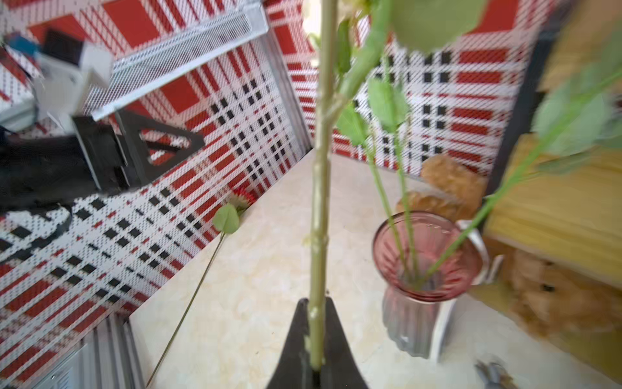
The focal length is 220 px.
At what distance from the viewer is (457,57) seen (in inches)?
15.31

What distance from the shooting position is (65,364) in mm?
503

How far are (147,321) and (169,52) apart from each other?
57.3 cm

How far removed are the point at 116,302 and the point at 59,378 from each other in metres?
0.15

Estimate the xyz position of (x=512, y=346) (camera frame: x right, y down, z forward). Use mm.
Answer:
(291, 211, 317)

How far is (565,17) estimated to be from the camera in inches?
5.82

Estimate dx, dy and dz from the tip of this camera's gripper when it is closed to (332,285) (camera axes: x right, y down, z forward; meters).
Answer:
(0.040, 0.133, 0.359)

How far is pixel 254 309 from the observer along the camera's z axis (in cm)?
46.7

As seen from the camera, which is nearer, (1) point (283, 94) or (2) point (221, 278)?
(2) point (221, 278)

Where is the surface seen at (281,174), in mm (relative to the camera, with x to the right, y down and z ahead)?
(-123, -61, 848)

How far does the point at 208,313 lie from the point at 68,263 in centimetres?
32.7

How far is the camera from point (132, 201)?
0.53m

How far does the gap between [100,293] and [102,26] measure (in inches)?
22.02

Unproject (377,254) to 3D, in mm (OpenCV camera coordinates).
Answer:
(72, 65, 242)

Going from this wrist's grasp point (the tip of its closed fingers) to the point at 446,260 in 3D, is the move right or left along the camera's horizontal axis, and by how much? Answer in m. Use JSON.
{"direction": "right", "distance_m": 0.149}

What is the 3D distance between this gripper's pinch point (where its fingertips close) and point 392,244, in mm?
195

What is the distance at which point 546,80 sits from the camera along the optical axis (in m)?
0.15

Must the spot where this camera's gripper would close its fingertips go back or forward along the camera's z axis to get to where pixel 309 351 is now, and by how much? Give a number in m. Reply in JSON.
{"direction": "back", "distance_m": 0.031}

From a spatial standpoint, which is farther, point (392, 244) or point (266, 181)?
point (266, 181)

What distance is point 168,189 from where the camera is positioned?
22.83 inches

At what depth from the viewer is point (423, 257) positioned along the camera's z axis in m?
0.27

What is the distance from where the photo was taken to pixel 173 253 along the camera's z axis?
641 millimetres

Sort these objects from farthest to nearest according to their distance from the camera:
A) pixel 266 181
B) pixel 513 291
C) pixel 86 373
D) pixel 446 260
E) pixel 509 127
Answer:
1. pixel 266 181
2. pixel 86 373
3. pixel 513 291
4. pixel 446 260
5. pixel 509 127

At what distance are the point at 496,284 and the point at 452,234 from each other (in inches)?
8.59

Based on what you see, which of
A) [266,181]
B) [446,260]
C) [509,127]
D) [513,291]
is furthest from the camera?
[266,181]

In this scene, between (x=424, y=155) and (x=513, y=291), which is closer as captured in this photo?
(x=513, y=291)

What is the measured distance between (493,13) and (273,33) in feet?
1.70
